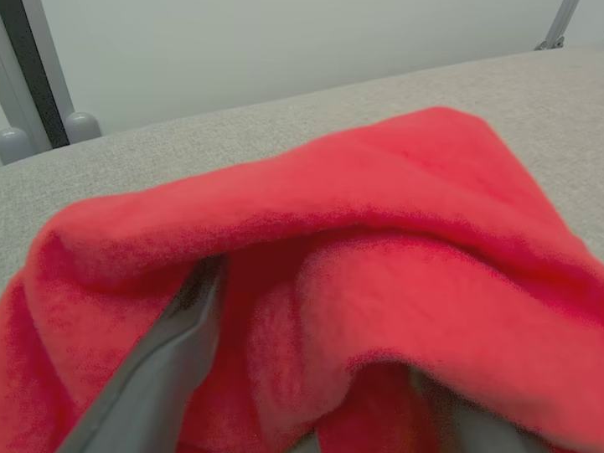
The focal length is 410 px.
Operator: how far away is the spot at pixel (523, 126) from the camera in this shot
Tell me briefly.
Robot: Depth: 31.2cm.
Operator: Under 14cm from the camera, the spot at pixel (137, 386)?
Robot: Yes.
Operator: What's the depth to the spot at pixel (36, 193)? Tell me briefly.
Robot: 24.3cm.
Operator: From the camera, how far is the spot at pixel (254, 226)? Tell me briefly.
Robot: 8.6cm from the camera.
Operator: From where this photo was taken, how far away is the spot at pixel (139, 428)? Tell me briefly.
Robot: The spot at pixel (139, 428) sits about 6.2cm away.
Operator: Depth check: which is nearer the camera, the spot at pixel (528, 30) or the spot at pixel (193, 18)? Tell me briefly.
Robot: The spot at pixel (193, 18), by the look of it.
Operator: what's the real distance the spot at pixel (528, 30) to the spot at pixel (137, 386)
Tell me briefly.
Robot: It comes to 107.8cm.
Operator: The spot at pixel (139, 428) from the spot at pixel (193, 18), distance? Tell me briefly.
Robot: Approximately 55.5cm.
